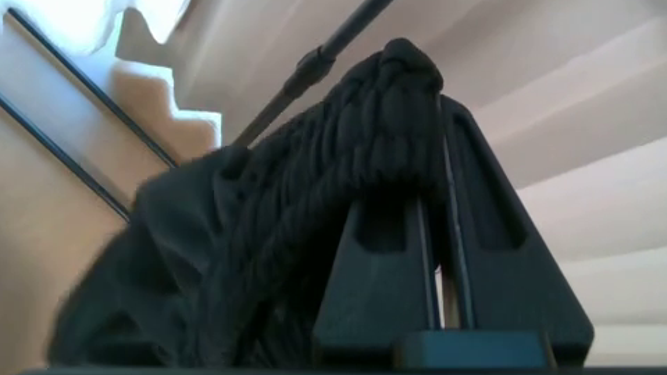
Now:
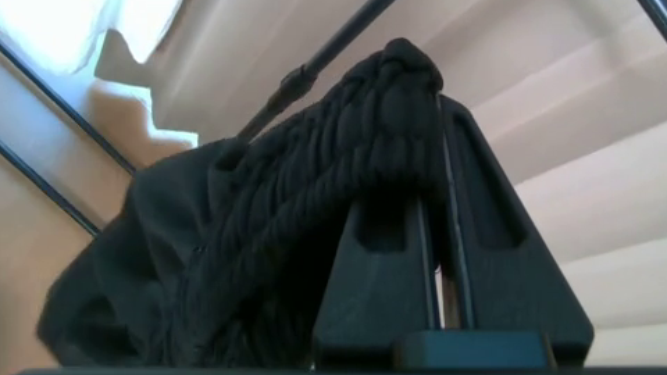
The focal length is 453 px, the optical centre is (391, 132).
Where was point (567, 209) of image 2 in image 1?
[612, 203]
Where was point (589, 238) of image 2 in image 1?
[635, 235]
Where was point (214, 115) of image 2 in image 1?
[236, 95]
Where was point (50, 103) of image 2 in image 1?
[76, 82]
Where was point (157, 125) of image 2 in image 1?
[180, 106]
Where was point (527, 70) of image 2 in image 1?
[572, 50]
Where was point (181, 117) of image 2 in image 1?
[203, 97]
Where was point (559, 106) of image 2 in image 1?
[607, 91]
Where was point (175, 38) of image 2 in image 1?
[194, 15]
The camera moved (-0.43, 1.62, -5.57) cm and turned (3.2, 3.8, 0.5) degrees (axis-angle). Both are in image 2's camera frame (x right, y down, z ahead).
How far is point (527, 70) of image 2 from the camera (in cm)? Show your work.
Same point in image 1: (572, 50)
Lens distortion: small
Without the rotation = (572, 50) rotated by (-3.2, -3.8, -0.5) degrees = (536, 76)
Shift in x = 536 - 527 = 9 px, too small to triangulate
Depth: about 64.2 cm
